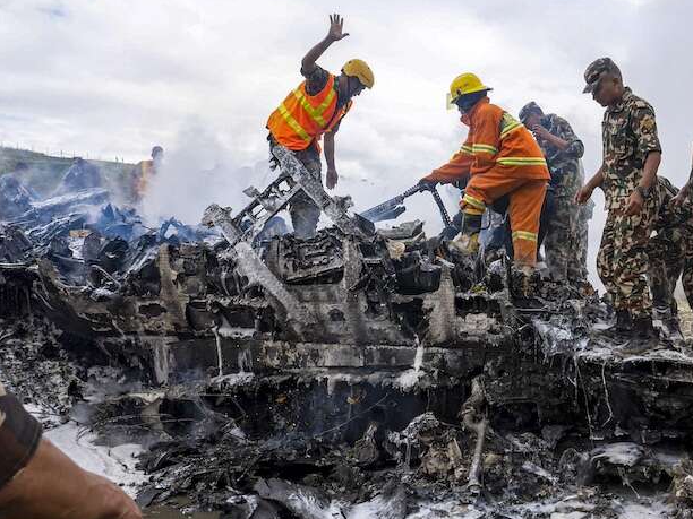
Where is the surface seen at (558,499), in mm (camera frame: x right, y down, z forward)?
(1195, 1354, 3864)

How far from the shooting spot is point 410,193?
23.5 feet

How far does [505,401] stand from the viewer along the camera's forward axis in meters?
4.51

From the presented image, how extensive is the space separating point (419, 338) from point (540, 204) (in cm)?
199

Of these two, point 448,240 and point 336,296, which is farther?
point 448,240

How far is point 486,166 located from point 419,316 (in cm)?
173

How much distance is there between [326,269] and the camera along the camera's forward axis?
16.5 ft

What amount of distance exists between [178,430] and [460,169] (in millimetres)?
3369

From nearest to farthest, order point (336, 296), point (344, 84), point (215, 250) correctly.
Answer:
point (336, 296) < point (215, 250) < point (344, 84)

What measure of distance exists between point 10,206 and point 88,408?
5054 millimetres

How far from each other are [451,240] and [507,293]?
80.7 inches

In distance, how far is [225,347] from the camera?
18.3ft

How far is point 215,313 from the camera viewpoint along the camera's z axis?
5.64 meters

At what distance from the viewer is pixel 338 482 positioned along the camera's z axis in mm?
4349

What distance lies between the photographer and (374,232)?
5.80 m

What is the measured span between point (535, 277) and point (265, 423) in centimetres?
229

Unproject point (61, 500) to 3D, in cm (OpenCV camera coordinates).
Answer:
(-47, 40, 125)

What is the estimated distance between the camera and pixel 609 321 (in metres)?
5.38

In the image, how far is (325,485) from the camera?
14.3 feet

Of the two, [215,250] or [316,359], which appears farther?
[215,250]

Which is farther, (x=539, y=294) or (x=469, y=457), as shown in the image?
(x=539, y=294)

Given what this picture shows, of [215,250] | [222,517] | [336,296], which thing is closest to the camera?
[222,517]

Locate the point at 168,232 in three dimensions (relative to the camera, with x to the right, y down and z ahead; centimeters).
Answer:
(-210, -32, 895)
